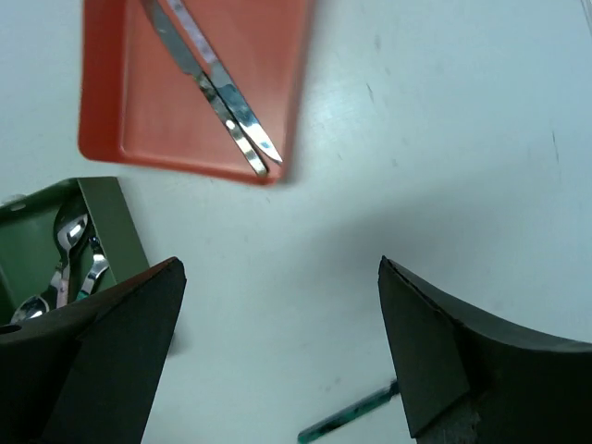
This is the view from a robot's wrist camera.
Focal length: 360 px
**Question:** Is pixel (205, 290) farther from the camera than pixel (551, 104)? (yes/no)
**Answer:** Yes.

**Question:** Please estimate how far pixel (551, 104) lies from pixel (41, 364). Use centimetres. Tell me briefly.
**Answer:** I get 39.8 cm.

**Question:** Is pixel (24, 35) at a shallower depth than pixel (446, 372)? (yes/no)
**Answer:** No.

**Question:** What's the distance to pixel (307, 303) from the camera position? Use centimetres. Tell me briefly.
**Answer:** Approximately 37.9 cm.

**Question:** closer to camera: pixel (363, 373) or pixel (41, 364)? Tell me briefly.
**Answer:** Pixel (41, 364) is the nearer one.

